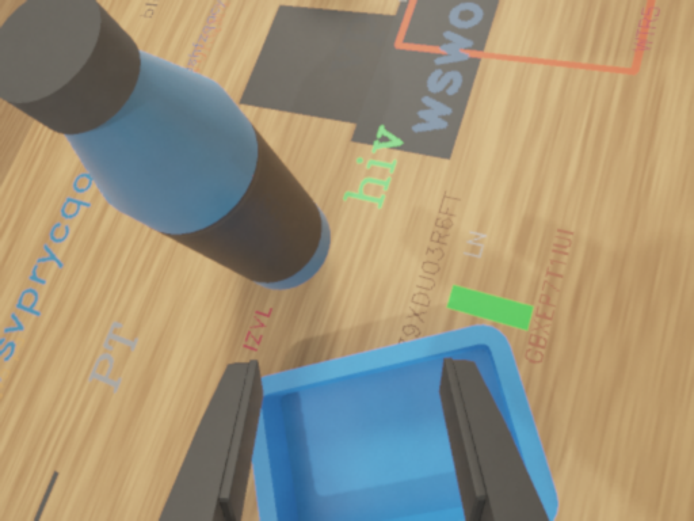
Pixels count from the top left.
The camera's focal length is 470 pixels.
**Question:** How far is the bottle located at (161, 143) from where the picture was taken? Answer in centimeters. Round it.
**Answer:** Roughly 12 cm from the viewpoint.

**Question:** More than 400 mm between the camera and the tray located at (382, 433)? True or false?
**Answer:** False.

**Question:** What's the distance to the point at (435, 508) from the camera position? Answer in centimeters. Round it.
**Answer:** About 18 cm from the camera.

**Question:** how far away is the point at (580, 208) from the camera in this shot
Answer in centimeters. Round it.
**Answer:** Estimated at 20 cm.

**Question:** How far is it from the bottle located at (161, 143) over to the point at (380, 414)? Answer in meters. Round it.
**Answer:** Estimated: 0.14 m.

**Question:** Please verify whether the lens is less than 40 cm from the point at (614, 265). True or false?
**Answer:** True.

